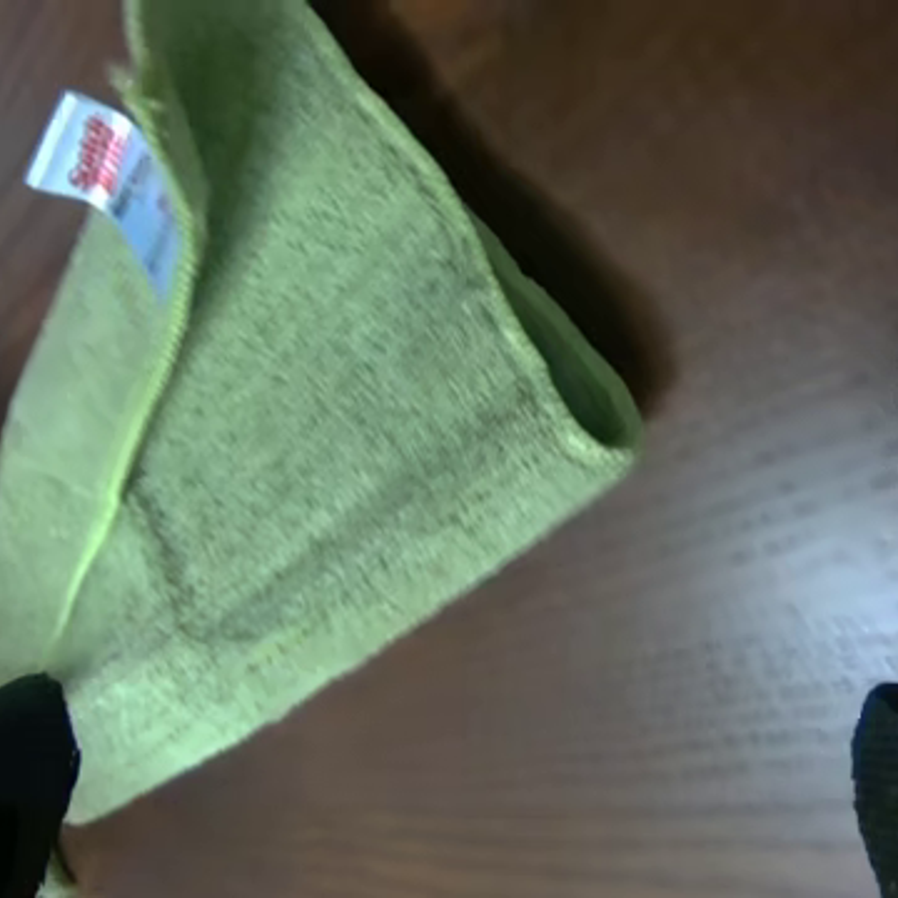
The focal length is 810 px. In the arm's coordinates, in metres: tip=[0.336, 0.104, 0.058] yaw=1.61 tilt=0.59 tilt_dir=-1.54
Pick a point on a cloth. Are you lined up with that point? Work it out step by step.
Cloth: pixel (308, 437)
Spot straight below the gripper: (671, 506)
Error right in the image ~ -0.081 m
Error up in the image ~ -0.003 m
Image right, in the arm's axes = (cos(yaw), sin(yaw)) = (cos(1.61), sin(1.61)) = (-0.039, 0.999)
Image up, in the arm's axes = (-sin(yaw), cos(yaw)) = (-0.999, -0.039)
Move = error right * image right + error up * image up = -0.081 * (-0.039, 0.999) + (-0.003) * (-0.999, -0.039) = (0.006, -0.081) m
Goal = tip + move = (0.336, 0.104) + (0.006, -0.081) = (0.342, 0.023) m
Length of the move = sqrt(0.006**2 + (-0.081)**2) = 0.081 m
Lined up (within 0.02 m)? 0.081 >= 0.02, so no
